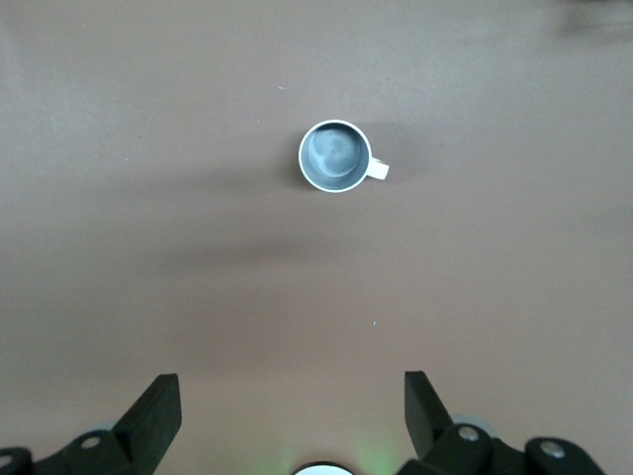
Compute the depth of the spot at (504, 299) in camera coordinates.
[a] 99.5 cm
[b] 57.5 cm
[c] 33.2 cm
b
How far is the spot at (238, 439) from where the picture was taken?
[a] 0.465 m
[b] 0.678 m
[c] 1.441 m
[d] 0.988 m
b
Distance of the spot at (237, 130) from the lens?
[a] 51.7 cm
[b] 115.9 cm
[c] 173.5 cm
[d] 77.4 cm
a
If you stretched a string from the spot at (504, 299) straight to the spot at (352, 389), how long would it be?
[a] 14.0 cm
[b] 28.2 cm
b
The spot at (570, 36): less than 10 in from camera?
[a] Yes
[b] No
b
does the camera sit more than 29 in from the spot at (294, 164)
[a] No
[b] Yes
a
